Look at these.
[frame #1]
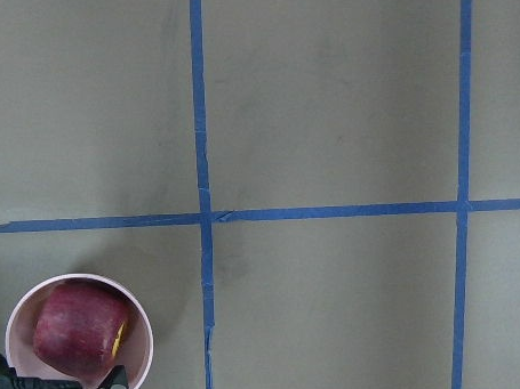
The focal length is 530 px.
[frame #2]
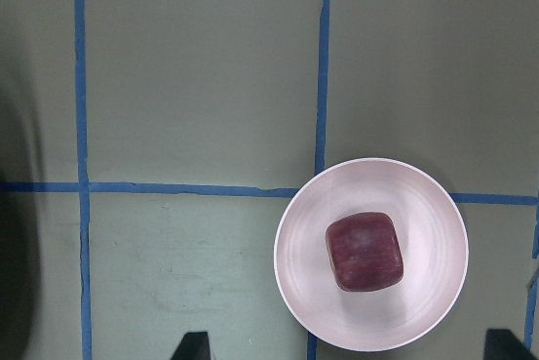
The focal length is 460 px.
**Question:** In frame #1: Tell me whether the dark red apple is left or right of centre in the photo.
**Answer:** left

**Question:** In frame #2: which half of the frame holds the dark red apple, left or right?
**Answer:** right

